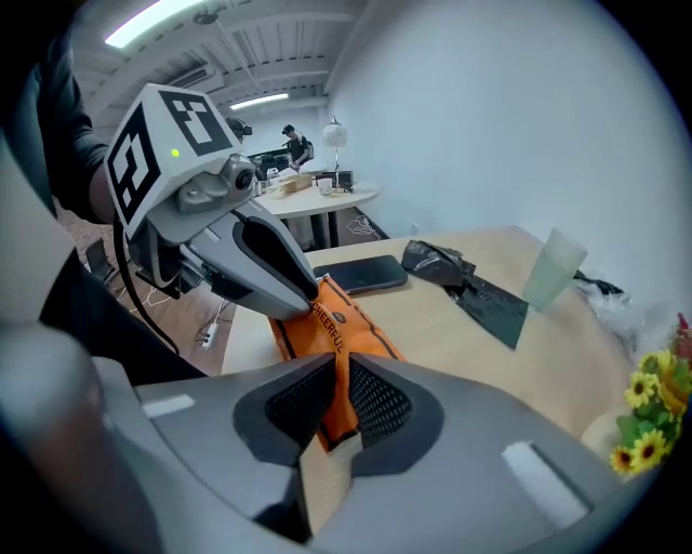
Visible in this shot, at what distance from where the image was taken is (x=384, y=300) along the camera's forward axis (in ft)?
0.83

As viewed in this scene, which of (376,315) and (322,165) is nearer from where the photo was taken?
(376,315)

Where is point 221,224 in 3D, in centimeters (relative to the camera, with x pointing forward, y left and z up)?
(9.6, 8.8, 3.4)

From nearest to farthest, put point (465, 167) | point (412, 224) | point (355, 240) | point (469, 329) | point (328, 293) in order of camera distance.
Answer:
point (328, 293) < point (469, 329) < point (465, 167) < point (412, 224) < point (355, 240)

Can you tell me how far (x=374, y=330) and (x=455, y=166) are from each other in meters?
1.13

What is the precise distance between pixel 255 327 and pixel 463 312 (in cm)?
32.3

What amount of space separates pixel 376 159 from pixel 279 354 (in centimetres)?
201.2

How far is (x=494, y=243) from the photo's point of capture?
379 millimetres

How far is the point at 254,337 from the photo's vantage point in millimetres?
211

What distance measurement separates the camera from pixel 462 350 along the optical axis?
0.18 meters

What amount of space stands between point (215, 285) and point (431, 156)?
1344 mm

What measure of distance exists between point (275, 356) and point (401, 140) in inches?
65.95

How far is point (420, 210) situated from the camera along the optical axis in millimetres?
1201

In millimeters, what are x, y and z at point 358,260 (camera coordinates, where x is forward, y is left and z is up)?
(322, -24, 26)

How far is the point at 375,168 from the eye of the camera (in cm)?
167.1

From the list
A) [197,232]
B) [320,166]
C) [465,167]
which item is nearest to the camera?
[197,232]

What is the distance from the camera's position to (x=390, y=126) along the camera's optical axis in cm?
118.9

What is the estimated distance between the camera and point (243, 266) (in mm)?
100

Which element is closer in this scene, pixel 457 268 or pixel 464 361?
pixel 464 361

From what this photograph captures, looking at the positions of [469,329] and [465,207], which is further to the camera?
[465,207]

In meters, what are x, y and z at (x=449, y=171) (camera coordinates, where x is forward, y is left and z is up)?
(0.830, -0.649, 0.640)

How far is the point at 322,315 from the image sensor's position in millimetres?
125

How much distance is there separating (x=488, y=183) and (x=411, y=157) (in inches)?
28.25
